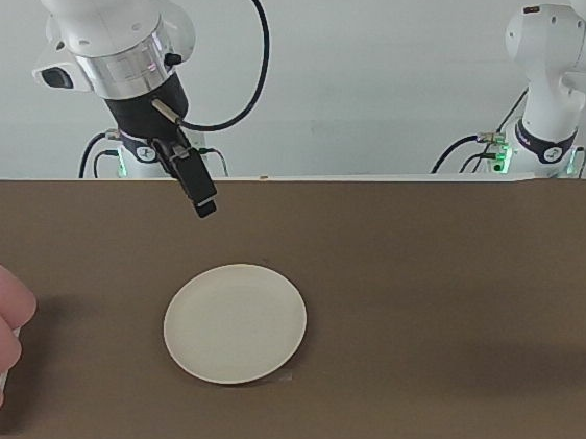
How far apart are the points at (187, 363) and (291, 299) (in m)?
0.198
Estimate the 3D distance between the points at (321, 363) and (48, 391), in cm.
41.6
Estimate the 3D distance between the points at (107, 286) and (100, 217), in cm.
16.7
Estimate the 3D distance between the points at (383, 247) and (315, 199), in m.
0.171
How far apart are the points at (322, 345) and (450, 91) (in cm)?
111.1
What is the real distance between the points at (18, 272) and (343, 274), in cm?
56.2
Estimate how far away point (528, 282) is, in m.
1.111
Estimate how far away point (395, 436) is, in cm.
94.2
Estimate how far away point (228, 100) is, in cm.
182.8
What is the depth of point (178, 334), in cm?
102.0
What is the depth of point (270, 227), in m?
1.176
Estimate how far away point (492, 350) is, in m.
1.031
